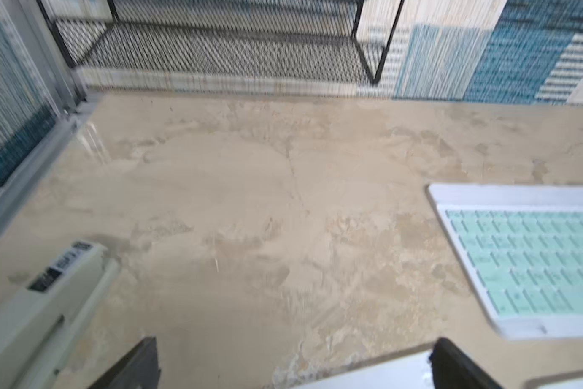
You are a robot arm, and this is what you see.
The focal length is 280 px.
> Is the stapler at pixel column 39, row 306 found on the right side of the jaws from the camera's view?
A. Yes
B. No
B
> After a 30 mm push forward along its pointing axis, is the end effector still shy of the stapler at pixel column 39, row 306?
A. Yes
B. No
A
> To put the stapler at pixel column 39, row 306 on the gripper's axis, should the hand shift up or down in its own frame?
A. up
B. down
B
